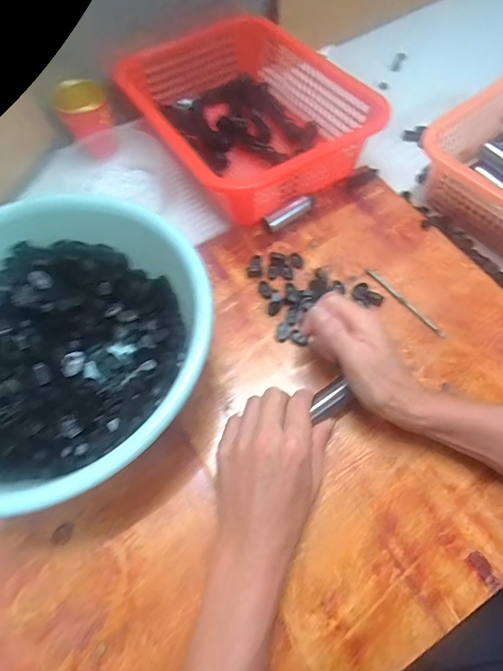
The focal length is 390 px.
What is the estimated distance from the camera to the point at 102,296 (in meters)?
0.420

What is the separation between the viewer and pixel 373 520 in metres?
0.348

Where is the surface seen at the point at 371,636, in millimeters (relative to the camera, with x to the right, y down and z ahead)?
(96, 240, 309)

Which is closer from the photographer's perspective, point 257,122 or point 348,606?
point 348,606

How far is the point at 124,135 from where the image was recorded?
55.7cm

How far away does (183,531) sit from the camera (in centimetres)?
34.6

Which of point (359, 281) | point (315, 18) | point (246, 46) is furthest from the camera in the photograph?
point (315, 18)

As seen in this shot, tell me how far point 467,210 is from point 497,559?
38.1 cm

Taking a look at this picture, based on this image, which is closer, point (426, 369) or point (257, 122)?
point (426, 369)

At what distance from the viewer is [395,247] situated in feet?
1.571

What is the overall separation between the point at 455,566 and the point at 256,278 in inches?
13.45

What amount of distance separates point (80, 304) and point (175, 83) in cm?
42.6

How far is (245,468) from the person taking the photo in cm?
31.2

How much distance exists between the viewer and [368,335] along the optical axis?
339 millimetres

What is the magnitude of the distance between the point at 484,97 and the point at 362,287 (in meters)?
0.340

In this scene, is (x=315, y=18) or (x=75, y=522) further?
(x=315, y=18)

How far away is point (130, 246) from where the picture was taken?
1.396 ft

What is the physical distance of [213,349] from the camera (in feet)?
1.396

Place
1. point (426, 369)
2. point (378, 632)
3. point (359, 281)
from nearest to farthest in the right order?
1. point (378, 632)
2. point (426, 369)
3. point (359, 281)

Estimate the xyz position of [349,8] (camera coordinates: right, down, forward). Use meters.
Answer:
(0.246, -0.818, 0.968)

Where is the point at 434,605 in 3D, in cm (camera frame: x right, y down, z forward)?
(14.9, 22.0, 31.6)

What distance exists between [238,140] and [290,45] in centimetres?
15.3

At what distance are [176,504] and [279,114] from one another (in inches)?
21.31
